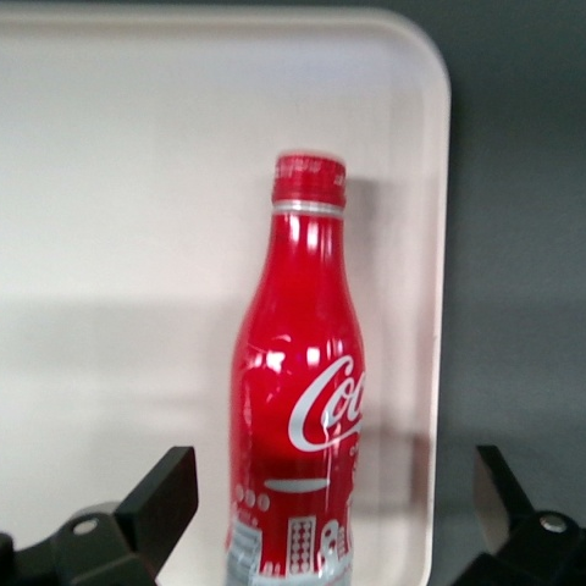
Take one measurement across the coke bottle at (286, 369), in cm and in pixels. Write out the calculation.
True size ≈ 5.0 cm
Edge pixels: (232, 368), (363, 371)
Size in the image = √((363 - 232)² + (371 - 368)²) = 131 px
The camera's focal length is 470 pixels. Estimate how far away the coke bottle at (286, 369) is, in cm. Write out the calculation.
Distance = focal length × true size / size in the image = 470 × 5.0 / 131 = 17.9 cm
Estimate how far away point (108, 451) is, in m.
0.234
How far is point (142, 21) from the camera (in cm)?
21.9
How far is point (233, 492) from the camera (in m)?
0.178
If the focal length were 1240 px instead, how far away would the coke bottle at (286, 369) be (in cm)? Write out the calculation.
Distance = focal length × true size / size in the image = 1240 × 5.0 / 131 = 47.3 cm
